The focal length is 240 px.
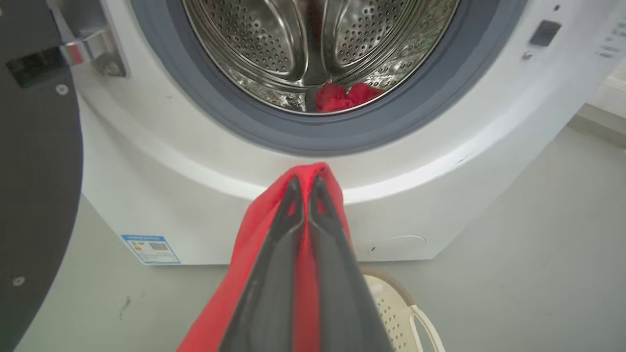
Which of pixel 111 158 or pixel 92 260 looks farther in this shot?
pixel 92 260

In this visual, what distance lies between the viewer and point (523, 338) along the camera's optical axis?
45.6cm

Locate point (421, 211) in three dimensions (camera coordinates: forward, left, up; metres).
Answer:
(0.394, -0.180, -0.068)

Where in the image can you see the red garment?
(254, 225)

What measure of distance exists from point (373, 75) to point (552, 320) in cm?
67.4

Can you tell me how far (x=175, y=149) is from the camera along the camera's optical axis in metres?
0.29

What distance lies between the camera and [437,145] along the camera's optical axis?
321 mm

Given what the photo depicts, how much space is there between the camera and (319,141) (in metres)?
0.31

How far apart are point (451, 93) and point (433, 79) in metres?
0.03

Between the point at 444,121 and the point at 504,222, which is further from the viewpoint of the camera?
the point at 504,222

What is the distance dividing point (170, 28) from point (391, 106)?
0.26m

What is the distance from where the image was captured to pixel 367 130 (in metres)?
0.30

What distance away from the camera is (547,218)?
2.280 feet

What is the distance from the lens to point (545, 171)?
85.6 cm

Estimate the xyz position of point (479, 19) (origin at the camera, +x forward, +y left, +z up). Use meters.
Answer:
(0.233, -0.168, 0.151)

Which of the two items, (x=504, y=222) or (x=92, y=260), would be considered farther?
(x=504, y=222)

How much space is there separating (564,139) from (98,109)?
1576 mm

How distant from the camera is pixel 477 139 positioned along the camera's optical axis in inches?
12.08
